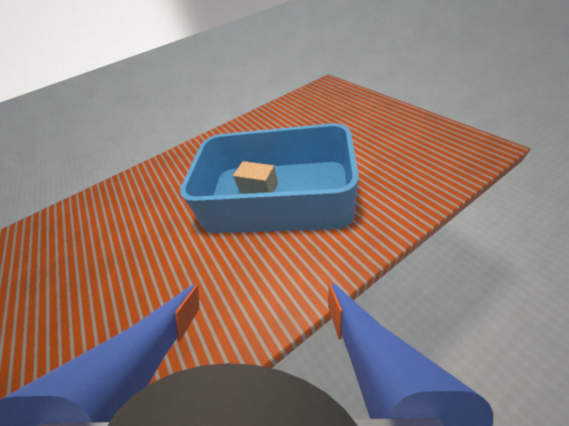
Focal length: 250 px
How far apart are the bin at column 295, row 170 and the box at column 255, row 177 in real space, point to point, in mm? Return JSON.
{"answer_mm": 95}
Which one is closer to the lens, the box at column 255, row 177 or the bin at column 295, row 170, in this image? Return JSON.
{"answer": "box"}
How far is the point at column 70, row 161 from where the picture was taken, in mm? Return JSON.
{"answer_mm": 1968}
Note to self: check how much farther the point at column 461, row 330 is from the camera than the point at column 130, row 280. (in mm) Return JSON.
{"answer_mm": 475}
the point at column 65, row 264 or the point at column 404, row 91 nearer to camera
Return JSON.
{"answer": "point at column 65, row 264"}
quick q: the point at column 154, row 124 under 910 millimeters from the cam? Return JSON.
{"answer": false}
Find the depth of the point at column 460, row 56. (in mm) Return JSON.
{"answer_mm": 2126}
